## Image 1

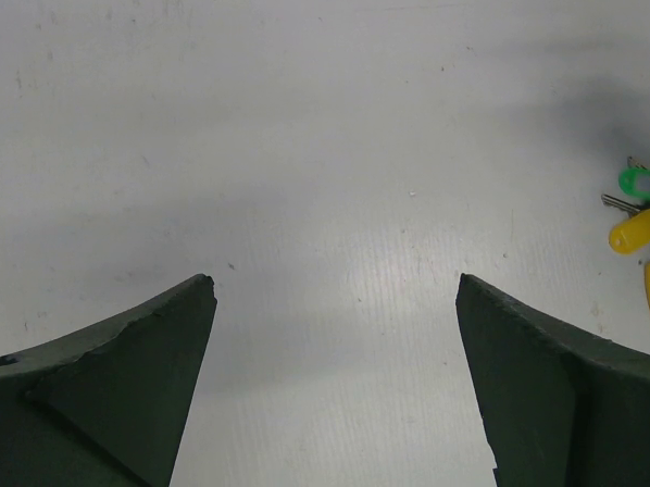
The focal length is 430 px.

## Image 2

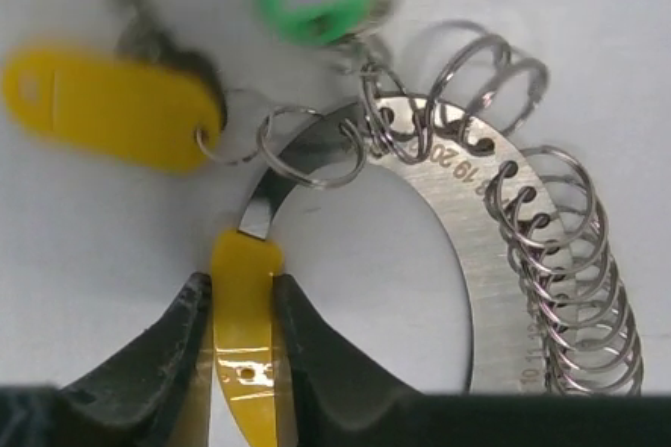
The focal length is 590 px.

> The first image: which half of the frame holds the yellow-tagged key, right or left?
right
